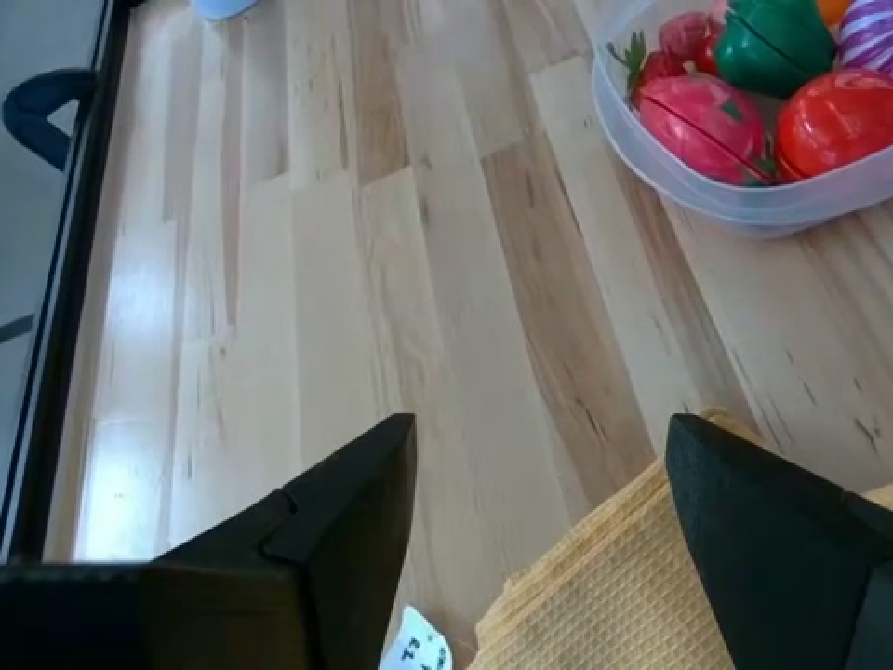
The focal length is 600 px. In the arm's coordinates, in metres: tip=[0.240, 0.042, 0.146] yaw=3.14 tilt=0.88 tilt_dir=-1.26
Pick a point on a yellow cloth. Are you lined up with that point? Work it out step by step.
Yellow cloth: pixel (603, 607)
Spot straight below the gripper: (652, 543)
Error right in the picture ~ -0.021 m
Error up in the picture ~ -0.020 m
Picture right, in the arm's axes = (cos(yaw), sin(yaw)) = (cos(3.14), sin(3.14)) = (-1.000, 0.002)
Picture up, in the arm's axes = (-sin(yaw), cos(yaw)) = (-0.002, -1.000)
Move = error right * picture right + error up * picture up = -0.021 * (-1.000, 0.002) + (-0.020) * (-0.002, -1.000) = (0.021, 0.020) m
New position = tip + move = (0.240, 0.042) + (0.021, 0.020) = (0.261, 0.062) m
Distance to move = sqrt(0.021**2 + 0.020**2) = 0.029 m
Lined up (within 0.02 m)? 0.029 >= 0.02, so no
